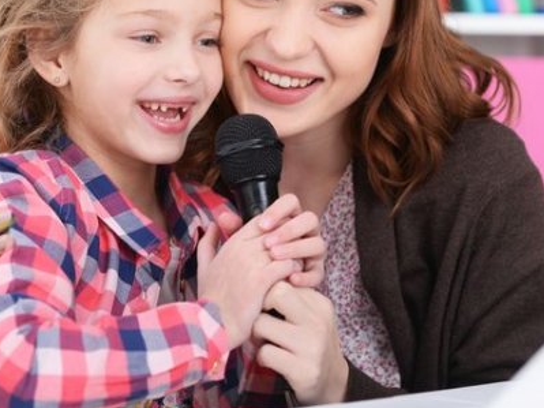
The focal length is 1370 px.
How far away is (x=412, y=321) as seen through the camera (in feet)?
5.23

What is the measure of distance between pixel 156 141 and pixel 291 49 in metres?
0.20

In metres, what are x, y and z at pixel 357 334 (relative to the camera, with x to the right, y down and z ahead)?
(0.10, 0.15, 1.61)

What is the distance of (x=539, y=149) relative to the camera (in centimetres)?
222

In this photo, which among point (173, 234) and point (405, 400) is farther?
point (173, 234)

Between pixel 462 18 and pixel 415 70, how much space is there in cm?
59

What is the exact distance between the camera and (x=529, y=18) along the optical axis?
2207mm

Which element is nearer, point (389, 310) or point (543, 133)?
point (389, 310)

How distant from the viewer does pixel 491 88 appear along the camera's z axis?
7.42 ft

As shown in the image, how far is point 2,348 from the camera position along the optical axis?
3.33ft

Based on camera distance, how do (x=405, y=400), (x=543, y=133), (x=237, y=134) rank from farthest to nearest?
(x=543, y=133) → (x=237, y=134) → (x=405, y=400)

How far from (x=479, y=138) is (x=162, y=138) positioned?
44cm

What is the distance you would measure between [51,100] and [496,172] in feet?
1.69

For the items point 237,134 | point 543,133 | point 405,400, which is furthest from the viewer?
point 543,133

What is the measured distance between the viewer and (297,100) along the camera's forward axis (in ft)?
4.98

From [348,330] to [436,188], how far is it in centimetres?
20

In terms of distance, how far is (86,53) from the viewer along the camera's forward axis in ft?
4.54

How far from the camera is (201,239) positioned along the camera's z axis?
1386mm

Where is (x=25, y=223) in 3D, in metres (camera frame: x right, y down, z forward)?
(-0.21, 0.02, 1.17)

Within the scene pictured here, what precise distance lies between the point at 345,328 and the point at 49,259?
55cm

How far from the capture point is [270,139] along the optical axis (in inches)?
49.9

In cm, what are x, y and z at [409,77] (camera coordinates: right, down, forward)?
(16, -15, 163)
